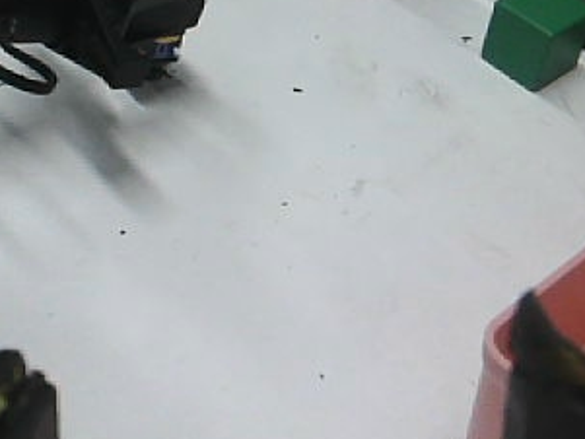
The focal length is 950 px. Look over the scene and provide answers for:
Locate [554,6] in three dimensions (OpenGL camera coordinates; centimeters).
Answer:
(17.2, 14.0, -63.0)

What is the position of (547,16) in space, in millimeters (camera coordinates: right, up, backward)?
(165, 132, -623)

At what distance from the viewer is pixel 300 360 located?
49.1 cm

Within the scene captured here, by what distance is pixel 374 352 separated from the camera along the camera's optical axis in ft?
1.635

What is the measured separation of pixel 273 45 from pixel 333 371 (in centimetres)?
26.2

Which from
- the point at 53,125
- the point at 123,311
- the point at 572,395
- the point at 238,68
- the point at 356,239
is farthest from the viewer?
the point at 238,68

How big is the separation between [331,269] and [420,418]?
0.319 feet

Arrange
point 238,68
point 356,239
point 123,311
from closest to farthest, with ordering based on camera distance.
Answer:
point 123,311 → point 356,239 → point 238,68

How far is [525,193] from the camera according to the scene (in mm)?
583

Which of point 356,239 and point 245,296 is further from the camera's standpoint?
point 356,239

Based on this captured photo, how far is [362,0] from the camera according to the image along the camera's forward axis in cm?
70.1

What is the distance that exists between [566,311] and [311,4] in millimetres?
334

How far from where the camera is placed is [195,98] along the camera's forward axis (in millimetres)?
613

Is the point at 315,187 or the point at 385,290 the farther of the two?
the point at 315,187

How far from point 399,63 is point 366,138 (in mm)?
82

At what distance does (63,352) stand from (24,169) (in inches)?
5.12

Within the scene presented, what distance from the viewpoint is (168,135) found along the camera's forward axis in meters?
0.588

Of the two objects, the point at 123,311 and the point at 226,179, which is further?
the point at 226,179

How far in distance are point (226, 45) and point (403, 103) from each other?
12.9cm

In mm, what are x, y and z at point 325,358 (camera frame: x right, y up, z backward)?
(17, -70, -494)

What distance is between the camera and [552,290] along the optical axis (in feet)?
1.359

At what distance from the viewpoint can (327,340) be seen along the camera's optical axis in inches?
19.72

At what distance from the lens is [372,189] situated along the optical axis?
57.5 centimetres
